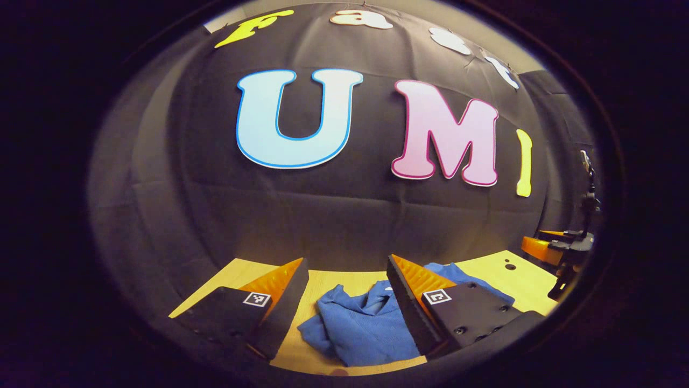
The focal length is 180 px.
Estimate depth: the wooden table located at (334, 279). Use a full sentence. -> Along the camera's viewing axis, the wooden table located at (334, 279) is 43.5 cm out.
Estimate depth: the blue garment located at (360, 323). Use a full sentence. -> The distance between the camera and the blue garment located at (360, 323) comes out to 25.5 cm.
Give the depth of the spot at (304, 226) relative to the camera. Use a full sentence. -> The depth of the spot at (304, 226) is 43.3 cm.
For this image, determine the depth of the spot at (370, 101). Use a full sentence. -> Relative to the camera, the spot at (370, 101) sits at a depth of 35.6 cm.
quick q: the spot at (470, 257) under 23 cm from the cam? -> No.
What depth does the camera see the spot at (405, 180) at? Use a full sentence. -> The range from the camera to the spot at (405, 180) is 40.7 cm.
